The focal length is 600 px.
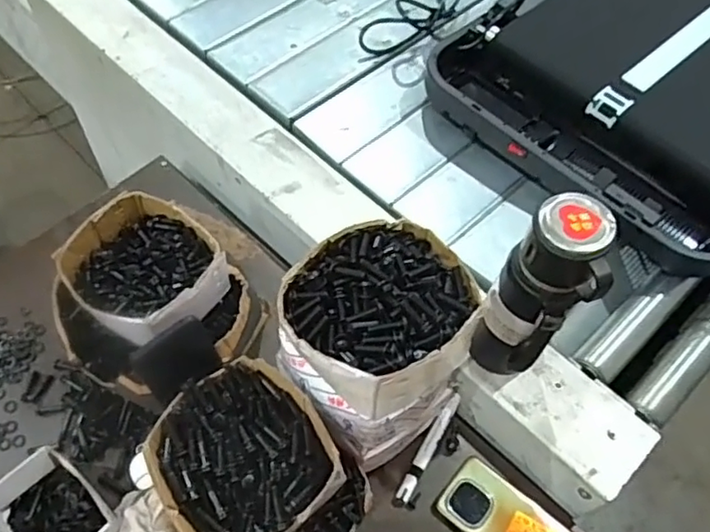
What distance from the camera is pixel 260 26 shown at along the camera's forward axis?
3.186 ft

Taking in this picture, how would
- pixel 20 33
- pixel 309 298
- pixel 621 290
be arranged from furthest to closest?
pixel 20 33, pixel 621 290, pixel 309 298

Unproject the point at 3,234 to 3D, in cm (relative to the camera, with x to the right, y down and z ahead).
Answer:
(-94.9, -8.3, 157.6)

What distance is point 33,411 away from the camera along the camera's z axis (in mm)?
686

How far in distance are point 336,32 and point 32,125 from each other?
1.248 m

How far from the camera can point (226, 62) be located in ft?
3.047

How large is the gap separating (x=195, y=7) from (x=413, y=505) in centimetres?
83.5

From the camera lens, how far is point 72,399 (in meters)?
0.688

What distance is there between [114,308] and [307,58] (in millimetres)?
507

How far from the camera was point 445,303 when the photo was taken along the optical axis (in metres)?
0.506

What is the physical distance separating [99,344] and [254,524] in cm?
28.7

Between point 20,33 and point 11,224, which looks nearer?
point 20,33

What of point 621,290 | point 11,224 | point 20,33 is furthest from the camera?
point 11,224

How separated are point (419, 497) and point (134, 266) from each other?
0.413m

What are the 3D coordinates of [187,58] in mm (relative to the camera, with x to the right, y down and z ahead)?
(-259, -317, 929)

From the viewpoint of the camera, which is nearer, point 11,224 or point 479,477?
point 479,477

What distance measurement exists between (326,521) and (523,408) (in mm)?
246

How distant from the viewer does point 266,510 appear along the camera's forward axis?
0.519 metres

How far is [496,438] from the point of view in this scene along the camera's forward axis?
2.316ft

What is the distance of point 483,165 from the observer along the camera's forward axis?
871 millimetres

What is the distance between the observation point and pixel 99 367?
2.149ft

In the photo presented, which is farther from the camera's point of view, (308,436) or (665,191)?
(665,191)

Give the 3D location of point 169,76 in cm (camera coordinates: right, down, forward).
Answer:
(-28.1, -28.2, 90.3)
